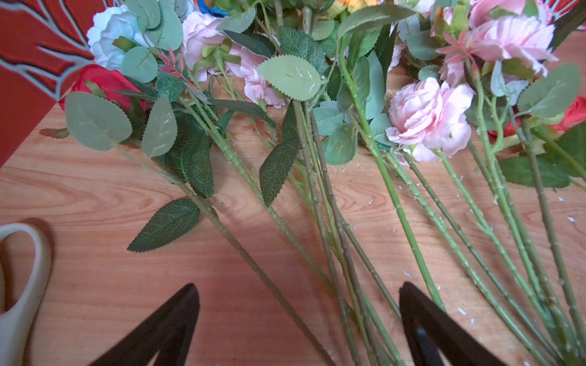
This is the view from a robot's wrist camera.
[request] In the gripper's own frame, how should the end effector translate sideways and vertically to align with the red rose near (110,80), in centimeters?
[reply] Left by 16.2 centimeters, then up by 7.8 centimeters.
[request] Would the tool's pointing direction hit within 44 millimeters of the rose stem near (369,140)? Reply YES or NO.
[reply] NO.
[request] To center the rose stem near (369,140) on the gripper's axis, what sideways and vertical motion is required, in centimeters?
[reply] Right by 5.8 centimeters, then up by 3.9 centimeters.
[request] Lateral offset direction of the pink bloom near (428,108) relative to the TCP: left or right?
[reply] Right.
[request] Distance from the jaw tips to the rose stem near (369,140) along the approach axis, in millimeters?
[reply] 95 millimeters.
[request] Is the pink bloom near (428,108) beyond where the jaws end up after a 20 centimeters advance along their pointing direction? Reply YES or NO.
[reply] NO.
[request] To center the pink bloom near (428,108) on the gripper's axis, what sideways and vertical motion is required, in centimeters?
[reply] Right by 10.5 centimeters, then up by 6.0 centimeters.
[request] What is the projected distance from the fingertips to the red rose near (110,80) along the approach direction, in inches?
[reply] 5.2 inches.
